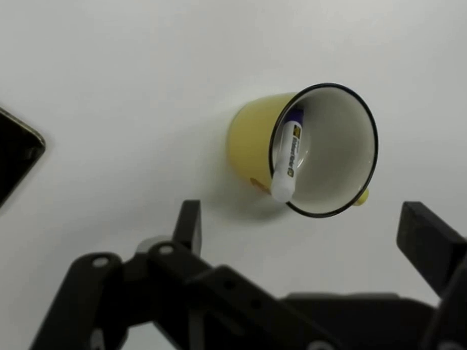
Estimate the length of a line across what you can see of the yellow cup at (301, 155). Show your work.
Actual span: about 11.5 cm
Edge pixels: (235, 171), (377, 137)
Span in pixels = sqrt((377 - 235)^2 + (171 - 137)^2) = 146 px
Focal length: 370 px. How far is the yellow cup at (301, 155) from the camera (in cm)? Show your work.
Depth = focal length * actual span / span in pixels = 370 * 11.5 / 146 = 29.1 cm
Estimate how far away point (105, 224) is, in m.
0.29
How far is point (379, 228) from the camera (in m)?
0.41
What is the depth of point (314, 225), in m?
0.38
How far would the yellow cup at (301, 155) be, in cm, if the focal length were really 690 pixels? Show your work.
Depth = focal length * actual span / span in pixels = 690 * 11.5 / 146 = 54.3 cm
